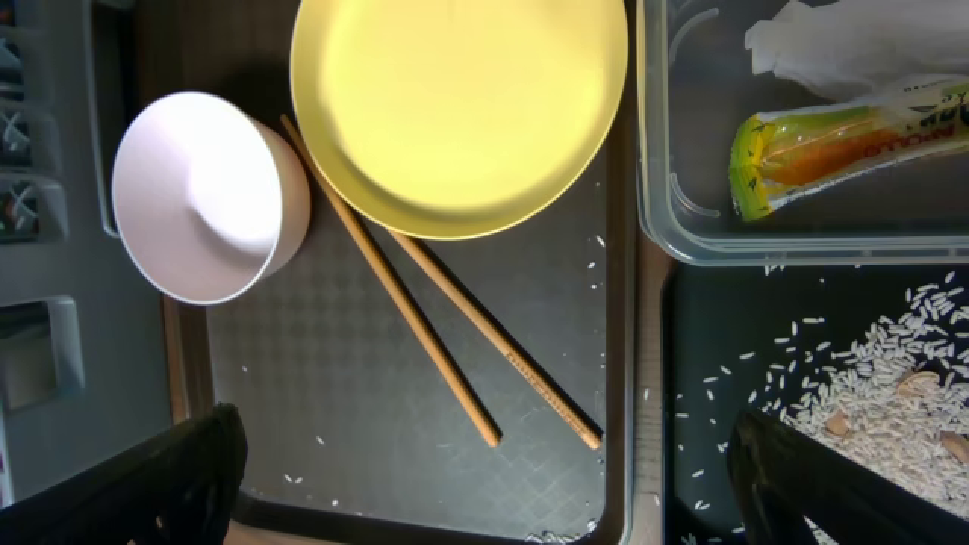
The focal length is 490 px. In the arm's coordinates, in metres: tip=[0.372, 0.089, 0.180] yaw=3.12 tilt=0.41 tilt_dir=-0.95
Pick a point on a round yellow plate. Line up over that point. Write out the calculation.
Round yellow plate: at (456, 91)
Where the gripper would land: (566, 300)
Gap right in the image ≈ -0.064 m
Gap up in the image ≈ 0.117 m
Image right, in the arm's axes = (cos(yaw), sin(yaw)) = (cos(3.12), sin(3.12)) = (-1.000, 0.022)
Image up, in the arm's axes = (-sin(yaw), cos(yaw)) = (-0.022, -1.000)
Move = gap right × image right + gap up × image up = -0.064 × (-1.000, 0.022) + 0.117 × (-0.022, -1.000) = (0.061, -0.118) m
New position = tip + move = (0.372, 0.089) + (0.061, -0.118) = (0.433, -0.029) m
Distance to move = √(0.061² + (-0.118)²) = 0.133 m
Lined up before the move (within 0.02 m)? 0.133 ≥ 0.02, so no
